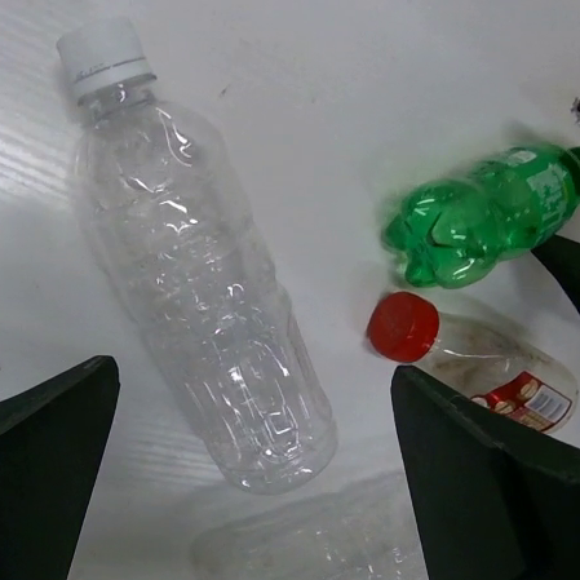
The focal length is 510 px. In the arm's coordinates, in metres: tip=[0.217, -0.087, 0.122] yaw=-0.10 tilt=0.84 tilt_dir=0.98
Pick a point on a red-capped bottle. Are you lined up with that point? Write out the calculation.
Red-capped bottle: at (507, 375)
Spot straight below the gripper: (153, 315)
Offset right in the picture ≈ 0.200 m
Offset up in the picture ≈ -0.044 m
Picture right, in the arm's axes = (cos(yaw), sin(yaw)) = (cos(-0.10), sin(-0.10)) = (0.995, -0.100)
Picture up, in the arm's axes = (-sin(yaw), cos(yaw)) = (0.100, 0.995)
Move = offset right × picture right + offset up × picture up = 0.200 × (0.995, -0.100) + (-0.044) × (0.100, 0.995) = (0.195, -0.064) m
New position = tip + move = (0.217, -0.087) + (0.195, -0.064) = (0.412, -0.151) m
Length of the move = √(0.195² + (-0.064)²) = 0.205 m
Lined up (within 0.02 m)? 0.205 ≥ 0.02, so no
